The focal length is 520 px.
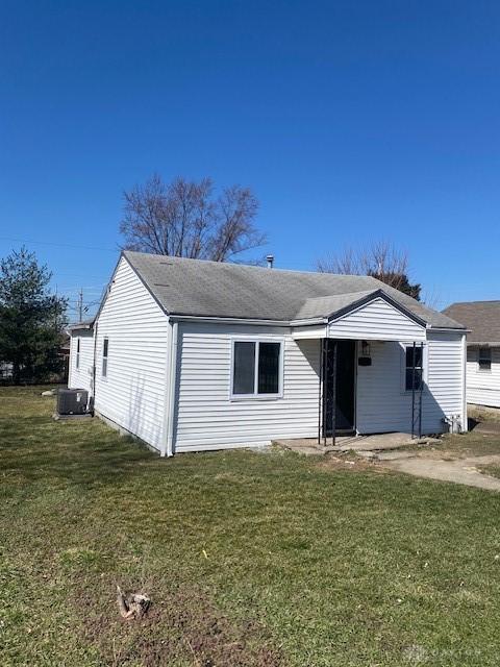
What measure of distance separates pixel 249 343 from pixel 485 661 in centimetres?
772

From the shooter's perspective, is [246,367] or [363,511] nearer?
[363,511]

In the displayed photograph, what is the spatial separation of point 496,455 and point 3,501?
860 centimetres

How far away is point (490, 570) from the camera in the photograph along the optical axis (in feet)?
14.9

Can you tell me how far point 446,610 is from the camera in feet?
12.5

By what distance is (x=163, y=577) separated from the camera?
170 inches

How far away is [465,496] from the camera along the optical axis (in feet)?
22.7

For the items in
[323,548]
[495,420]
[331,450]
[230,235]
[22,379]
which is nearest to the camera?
[323,548]

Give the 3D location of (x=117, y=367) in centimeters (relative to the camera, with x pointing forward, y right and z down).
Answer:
(1344, -340, 87)

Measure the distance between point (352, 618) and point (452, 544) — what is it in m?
1.91

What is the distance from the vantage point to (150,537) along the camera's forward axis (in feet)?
17.4

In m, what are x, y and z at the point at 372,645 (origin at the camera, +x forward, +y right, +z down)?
(3.35, 0.78, 1.99)

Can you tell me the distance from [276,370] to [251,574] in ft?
21.6

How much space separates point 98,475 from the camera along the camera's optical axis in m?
7.92

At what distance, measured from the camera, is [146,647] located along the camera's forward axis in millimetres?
3330

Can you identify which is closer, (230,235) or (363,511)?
(363,511)

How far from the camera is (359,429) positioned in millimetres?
11703

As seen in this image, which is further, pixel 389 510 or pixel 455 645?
pixel 389 510

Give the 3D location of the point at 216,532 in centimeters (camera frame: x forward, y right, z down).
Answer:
(546, -35, 206)

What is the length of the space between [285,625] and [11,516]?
146 inches

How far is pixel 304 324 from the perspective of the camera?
10.5 metres

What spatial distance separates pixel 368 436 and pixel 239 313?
405 cm

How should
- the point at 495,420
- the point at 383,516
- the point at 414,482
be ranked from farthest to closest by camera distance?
the point at 495,420 → the point at 414,482 → the point at 383,516
